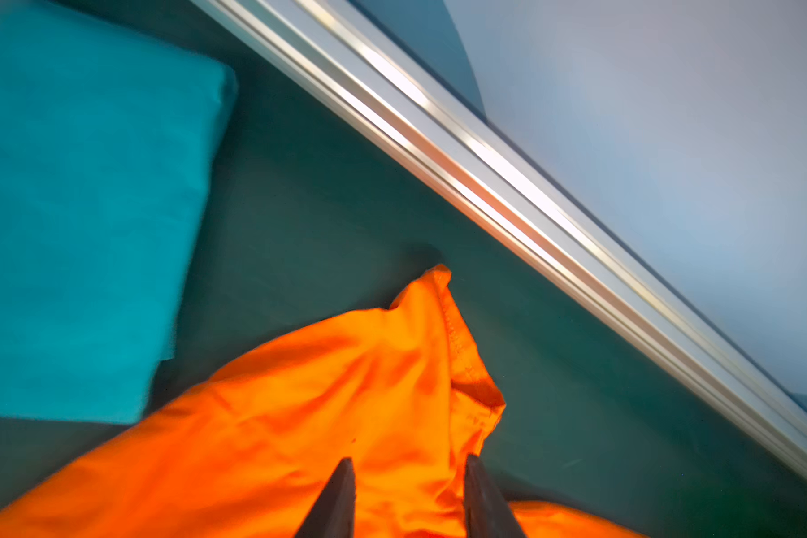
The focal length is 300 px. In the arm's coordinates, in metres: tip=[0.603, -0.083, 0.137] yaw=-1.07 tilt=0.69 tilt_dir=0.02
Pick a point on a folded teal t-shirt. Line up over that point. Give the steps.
Folded teal t-shirt: at (89, 209)
Going straight down, the gripper lands at: (345, 379)
Error right in the picture ≈ -0.133 m
Error up in the picture ≈ 0.090 m
Picture right, in the arm's axes = (cos(yaw), sin(yaw)) = (cos(-1.07), sin(-1.07)) = (0.480, -0.877)
Picture up, in the arm's axes = (-sin(yaw), cos(yaw)) = (0.877, 0.480)
Move = error right * picture right + error up * picture up = -0.133 * (0.480, -0.877) + 0.090 * (0.877, 0.480) = (0.015, 0.160) m
New position = tip + move = (0.603, -0.083) + (0.015, 0.160) = (0.618, 0.077) m
Length of the move = sqrt(0.015^2 + 0.160^2) = 0.161 m
Lined up already (within 0.02 m)? 0.161 >= 0.02, so no
